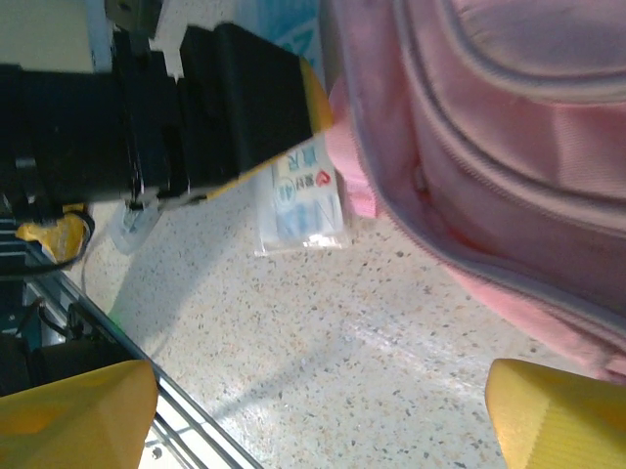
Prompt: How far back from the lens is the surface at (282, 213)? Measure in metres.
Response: About 0.263 m.

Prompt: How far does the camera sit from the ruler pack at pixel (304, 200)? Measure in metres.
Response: About 0.250 m.

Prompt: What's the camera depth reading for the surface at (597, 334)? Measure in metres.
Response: About 0.109 m.

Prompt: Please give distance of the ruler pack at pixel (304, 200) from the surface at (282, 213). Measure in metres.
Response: About 0.022 m.

